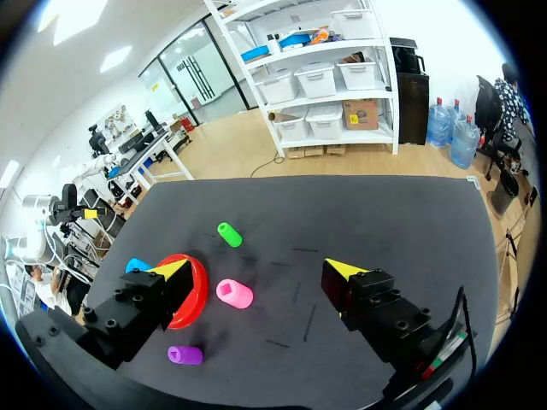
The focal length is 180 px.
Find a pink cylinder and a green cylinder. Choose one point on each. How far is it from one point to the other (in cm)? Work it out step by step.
Pink cylinder: pixel (232, 292), depth ≈ 22.9 cm
Green cylinder: pixel (231, 235), depth ≈ 32.7 cm
Difference across the image ≈ 6.7 cm
Depth difference = 32.7 - 22.9 = 9.8 cm
Straight-line distance = sqrt(difference across the image^2 + depth difference^2) = sqrt(6.7^2 + 9.8^2) = 11.9 cm
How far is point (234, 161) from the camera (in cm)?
209.3
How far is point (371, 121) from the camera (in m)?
1.241
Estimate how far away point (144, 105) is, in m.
3.536
